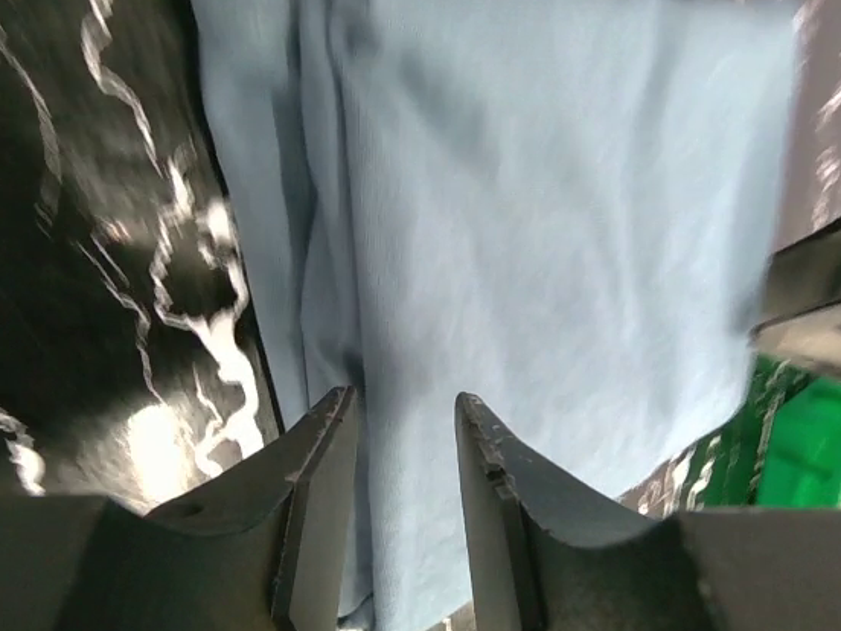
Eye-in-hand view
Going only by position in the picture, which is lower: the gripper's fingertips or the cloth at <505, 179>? the gripper's fingertips
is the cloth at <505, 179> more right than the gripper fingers yes
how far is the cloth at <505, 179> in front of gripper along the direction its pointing 6.0 cm
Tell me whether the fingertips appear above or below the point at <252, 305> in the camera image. below
